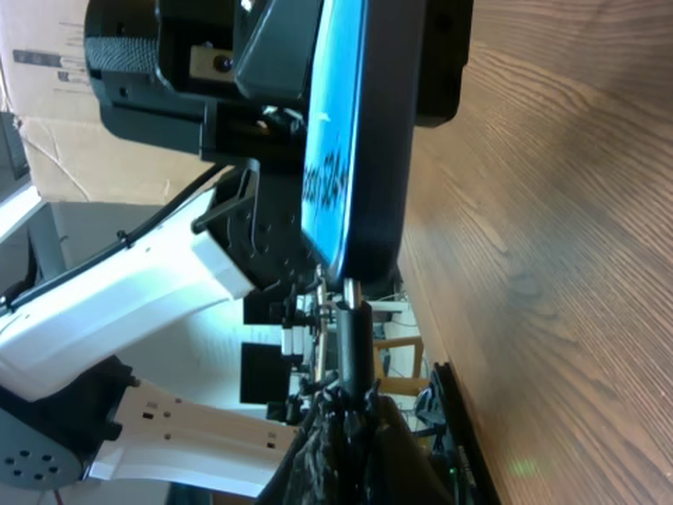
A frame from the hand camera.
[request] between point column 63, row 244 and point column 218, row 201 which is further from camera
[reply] Point column 63, row 244
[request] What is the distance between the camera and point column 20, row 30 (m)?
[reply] 0.70 m
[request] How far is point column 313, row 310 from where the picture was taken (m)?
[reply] 2.53 m
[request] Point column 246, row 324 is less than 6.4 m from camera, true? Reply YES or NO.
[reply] YES
